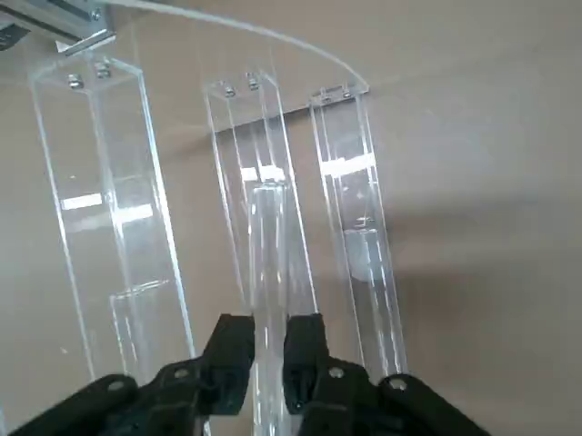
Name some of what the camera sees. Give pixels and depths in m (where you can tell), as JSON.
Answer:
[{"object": "rack", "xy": [349, 228], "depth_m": 0.333}, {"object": "thermometer", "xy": [271, 301]}]

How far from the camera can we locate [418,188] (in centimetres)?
31.0

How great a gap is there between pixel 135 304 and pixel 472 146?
1.325ft

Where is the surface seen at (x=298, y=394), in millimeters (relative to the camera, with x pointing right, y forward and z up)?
(2, 111, -55)

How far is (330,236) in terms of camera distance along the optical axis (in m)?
0.340

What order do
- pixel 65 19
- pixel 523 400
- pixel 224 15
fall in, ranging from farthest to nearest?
pixel 65 19 > pixel 224 15 > pixel 523 400

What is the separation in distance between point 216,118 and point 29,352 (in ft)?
1.453

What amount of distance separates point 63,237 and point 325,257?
1.148ft

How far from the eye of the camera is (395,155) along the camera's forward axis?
1.030 feet

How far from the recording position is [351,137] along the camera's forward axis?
1.063 ft

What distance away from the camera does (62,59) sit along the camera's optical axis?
0.427m

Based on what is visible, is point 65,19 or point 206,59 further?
point 65,19

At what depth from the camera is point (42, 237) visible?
0.469 meters

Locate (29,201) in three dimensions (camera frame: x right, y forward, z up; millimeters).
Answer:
(-356, 470, 28)

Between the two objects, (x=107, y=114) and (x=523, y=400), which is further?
(x=107, y=114)

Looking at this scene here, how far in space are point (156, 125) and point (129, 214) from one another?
110 mm

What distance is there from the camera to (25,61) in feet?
1.466

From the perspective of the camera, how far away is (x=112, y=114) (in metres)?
0.409
